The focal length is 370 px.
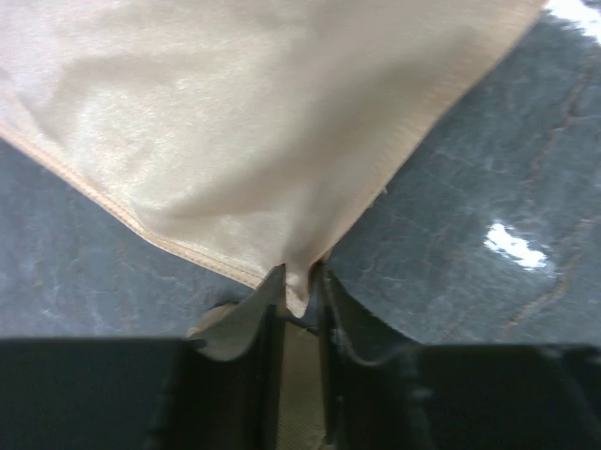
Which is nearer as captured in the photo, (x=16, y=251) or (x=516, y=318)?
(x=516, y=318)

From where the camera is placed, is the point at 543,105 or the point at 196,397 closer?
the point at 196,397

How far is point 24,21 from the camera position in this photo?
147mm

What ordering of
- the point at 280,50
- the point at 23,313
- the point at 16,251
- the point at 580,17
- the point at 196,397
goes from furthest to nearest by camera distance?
the point at 23,313, the point at 16,251, the point at 280,50, the point at 580,17, the point at 196,397

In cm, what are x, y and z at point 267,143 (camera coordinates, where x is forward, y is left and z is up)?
(13.2, 1.4, 3.0)

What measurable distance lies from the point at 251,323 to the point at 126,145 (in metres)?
0.112

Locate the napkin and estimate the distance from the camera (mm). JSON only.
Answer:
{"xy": [235, 123], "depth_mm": 134}

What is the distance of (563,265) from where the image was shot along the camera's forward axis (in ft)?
0.386

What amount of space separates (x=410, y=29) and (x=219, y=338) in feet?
0.311

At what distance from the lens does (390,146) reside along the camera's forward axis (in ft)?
0.392

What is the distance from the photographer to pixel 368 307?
0.502ft

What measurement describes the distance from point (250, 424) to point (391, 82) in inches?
3.80

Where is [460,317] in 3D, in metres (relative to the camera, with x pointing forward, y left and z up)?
(0.140, -0.059, -0.035)

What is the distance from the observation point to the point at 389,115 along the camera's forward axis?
4.52 inches

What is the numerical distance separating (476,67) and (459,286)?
74 mm

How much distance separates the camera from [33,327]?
0.892 feet

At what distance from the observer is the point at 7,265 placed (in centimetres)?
24.4

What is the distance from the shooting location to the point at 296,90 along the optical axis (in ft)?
0.395
